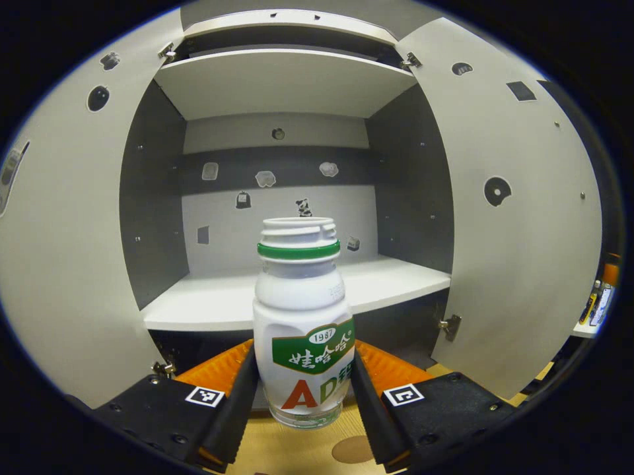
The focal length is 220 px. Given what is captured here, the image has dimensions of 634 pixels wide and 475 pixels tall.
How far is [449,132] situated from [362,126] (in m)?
0.33

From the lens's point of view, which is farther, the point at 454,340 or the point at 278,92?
the point at 278,92

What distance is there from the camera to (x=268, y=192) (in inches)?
18.87

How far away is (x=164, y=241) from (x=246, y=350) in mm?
321

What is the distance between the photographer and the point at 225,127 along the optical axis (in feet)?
1.42

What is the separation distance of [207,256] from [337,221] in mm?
337

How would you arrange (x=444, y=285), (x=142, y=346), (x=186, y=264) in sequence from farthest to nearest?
(x=186, y=264) > (x=444, y=285) > (x=142, y=346)

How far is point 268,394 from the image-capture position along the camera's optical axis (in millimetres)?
98

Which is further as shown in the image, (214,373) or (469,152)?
(469,152)

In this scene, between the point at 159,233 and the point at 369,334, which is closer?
the point at 159,233

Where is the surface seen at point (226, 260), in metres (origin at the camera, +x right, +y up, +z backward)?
(-0.217, -0.064, -0.471)

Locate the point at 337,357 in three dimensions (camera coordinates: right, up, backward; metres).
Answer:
(0.011, -0.066, -0.088)

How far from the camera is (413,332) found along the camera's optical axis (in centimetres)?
39.3

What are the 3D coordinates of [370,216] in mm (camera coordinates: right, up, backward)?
(144, 64, -555)

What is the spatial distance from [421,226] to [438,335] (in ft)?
0.82

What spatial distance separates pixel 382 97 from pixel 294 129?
245mm

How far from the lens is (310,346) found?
80mm

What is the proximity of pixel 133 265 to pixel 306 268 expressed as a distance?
26.2 centimetres

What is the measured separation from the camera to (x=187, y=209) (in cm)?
42.9

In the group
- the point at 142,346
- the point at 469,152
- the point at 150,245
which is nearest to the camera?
the point at 142,346

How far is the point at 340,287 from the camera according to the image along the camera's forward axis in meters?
0.09

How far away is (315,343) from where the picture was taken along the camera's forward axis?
80 millimetres

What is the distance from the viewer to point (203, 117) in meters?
0.41
